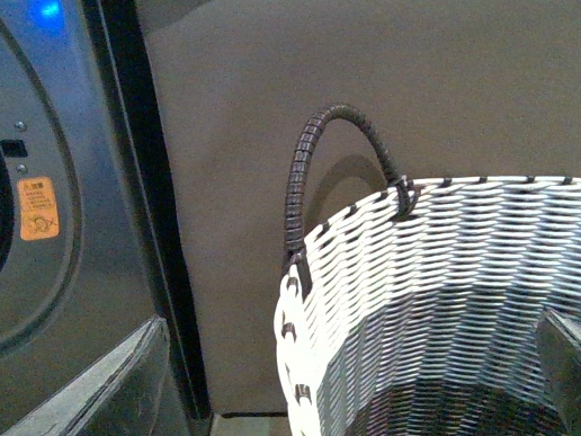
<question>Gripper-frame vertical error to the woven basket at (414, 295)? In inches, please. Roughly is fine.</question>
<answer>down 9</answer>
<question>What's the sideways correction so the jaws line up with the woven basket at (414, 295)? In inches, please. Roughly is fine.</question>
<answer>right 4</answer>
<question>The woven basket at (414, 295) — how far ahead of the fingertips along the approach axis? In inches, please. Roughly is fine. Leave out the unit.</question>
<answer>11</answer>
